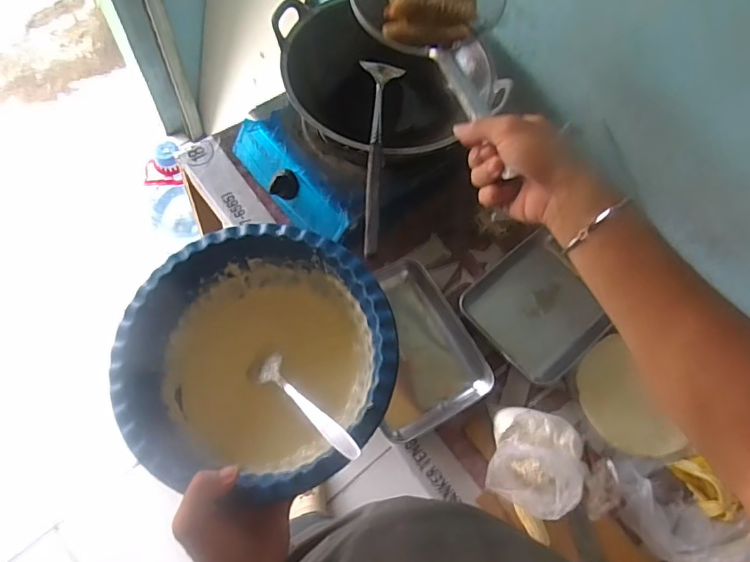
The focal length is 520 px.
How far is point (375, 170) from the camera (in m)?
0.726
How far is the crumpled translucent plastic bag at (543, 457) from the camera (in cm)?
74.2
